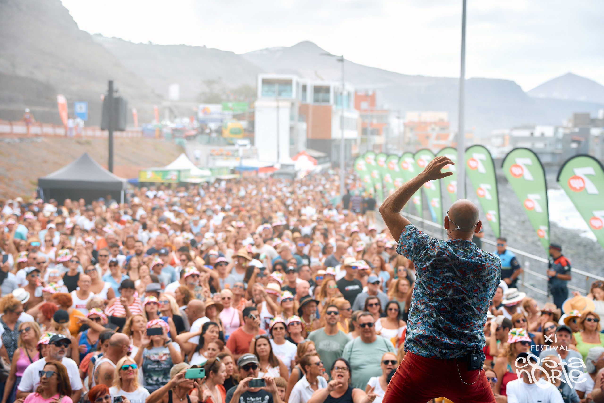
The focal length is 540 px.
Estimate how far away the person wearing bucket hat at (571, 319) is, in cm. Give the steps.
Endpoints: (572, 310), (572, 333)
Real size ~ 24.5 cm
Size in the image = 333 - 310 = 23 px
Distance from the camera = focal length * real size / size in the image = 540 * 24.5 / 23 = 575.2 cm
